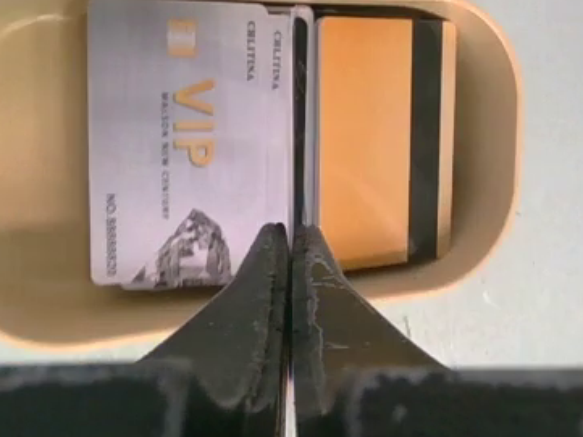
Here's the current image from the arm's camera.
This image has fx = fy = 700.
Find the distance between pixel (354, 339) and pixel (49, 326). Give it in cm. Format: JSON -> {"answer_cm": 14.2}
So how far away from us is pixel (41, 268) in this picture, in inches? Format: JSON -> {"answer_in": 8.9}
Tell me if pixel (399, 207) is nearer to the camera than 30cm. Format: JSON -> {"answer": true}
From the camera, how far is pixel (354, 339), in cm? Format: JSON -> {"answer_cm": 8.6}
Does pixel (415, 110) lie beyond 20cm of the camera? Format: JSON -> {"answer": true}
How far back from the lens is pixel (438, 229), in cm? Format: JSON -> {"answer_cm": 25.2}
